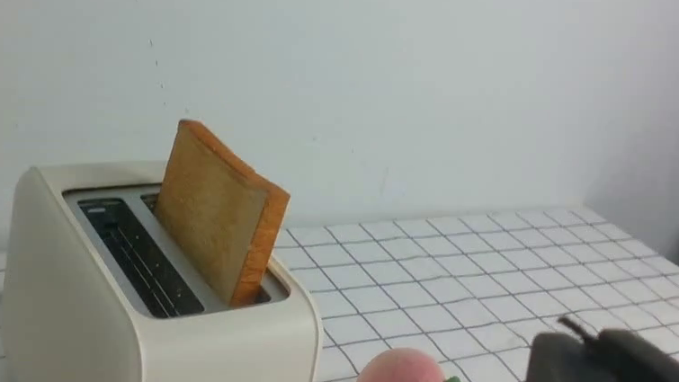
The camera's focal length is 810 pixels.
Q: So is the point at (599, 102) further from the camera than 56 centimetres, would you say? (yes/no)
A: yes
